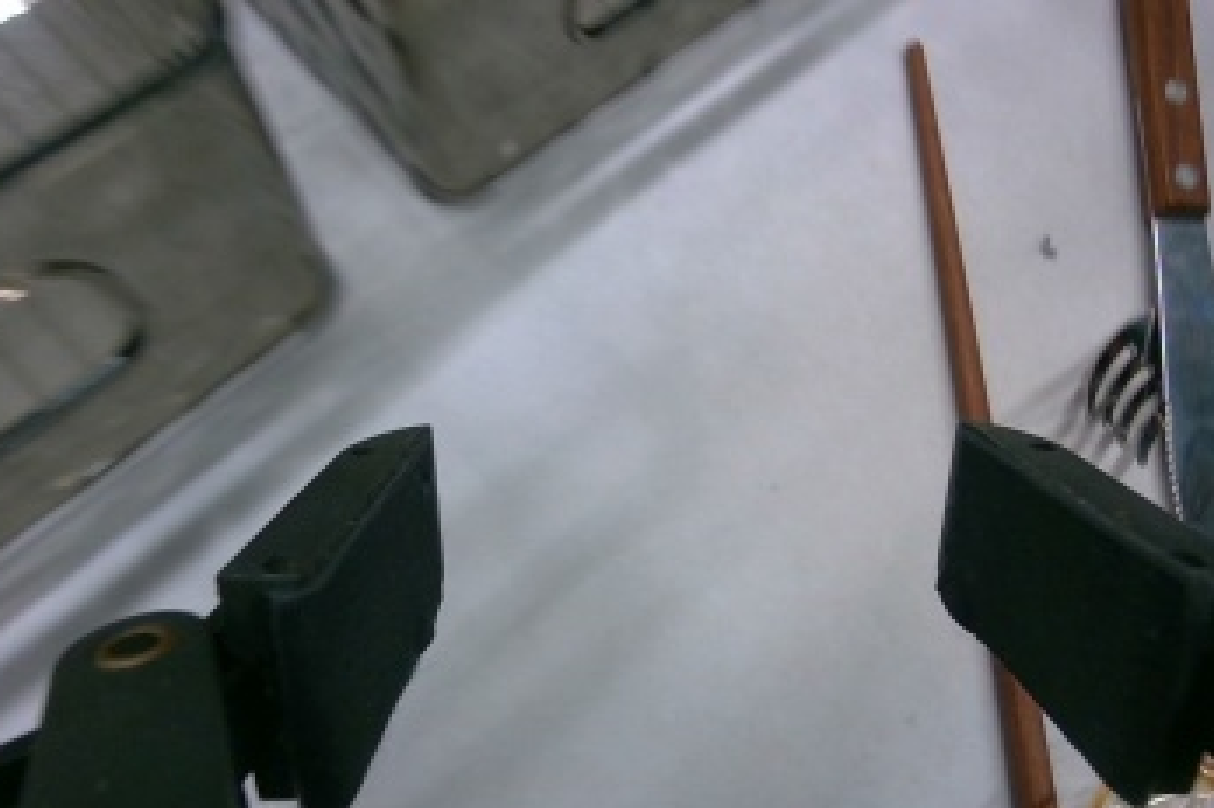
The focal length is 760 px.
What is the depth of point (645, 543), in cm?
16.2
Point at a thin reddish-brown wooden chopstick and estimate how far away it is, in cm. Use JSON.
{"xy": [1033, 785], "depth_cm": 15.8}
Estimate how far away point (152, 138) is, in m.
0.096
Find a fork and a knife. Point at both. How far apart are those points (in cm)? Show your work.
Fork: pixel (1124, 404), depth ≈ 18.8 cm
Knife: pixel (1166, 117), depth ≈ 20.5 cm
Offset across the image ≈ 8.2 cm
Depth offset = 20.5 - 18.8 = 1.7 cm
Total distance = sqrt(offset across the image^2 + depth offset^2) = sqrt(8.2^2 + 1.7^2) = 8.4 cm
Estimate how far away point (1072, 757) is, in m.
0.162
